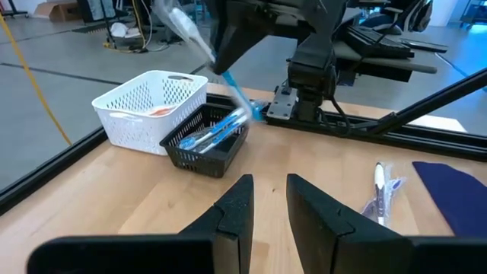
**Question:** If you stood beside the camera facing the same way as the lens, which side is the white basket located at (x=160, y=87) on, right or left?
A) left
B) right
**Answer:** A

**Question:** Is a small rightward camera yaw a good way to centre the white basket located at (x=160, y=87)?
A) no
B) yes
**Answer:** A

